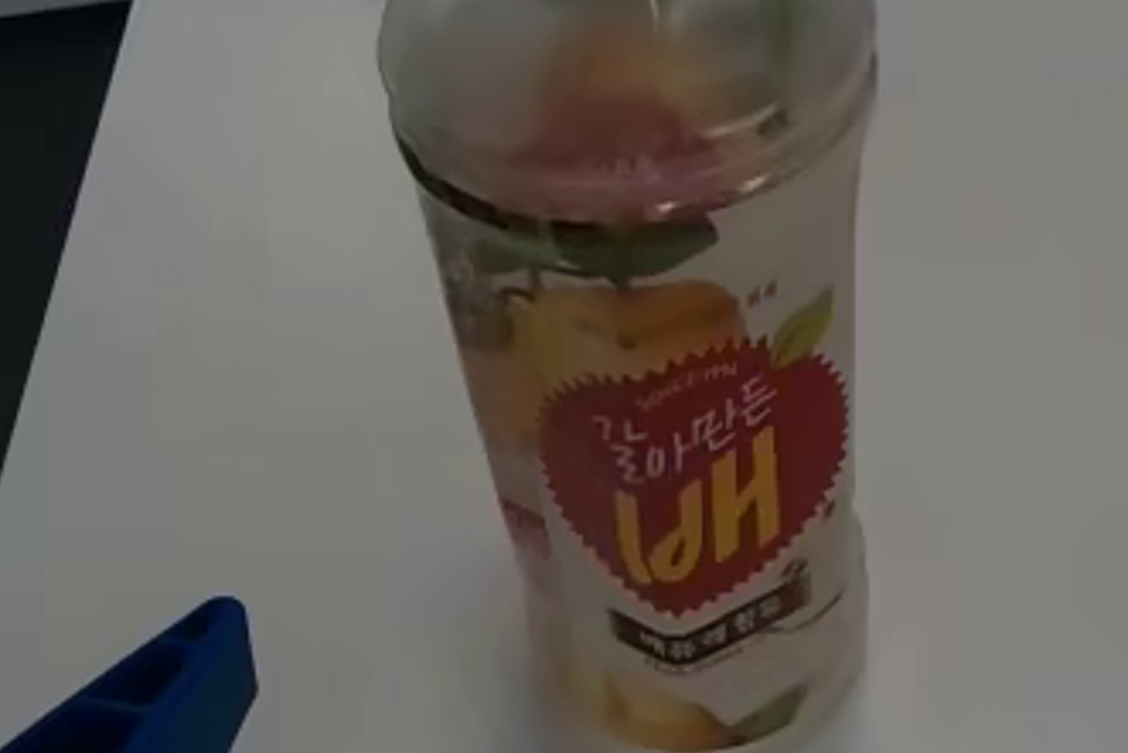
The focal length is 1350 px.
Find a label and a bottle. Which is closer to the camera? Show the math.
Label: at (669, 458), depth: about 19.1 cm
Bottle: at (632, 86), depth: about 15.7 cm
Comparison: 15.7 < 19.1
Closer to the camera: bottle
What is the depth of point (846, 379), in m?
0.205
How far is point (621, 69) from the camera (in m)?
0.156
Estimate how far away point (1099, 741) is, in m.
0.252
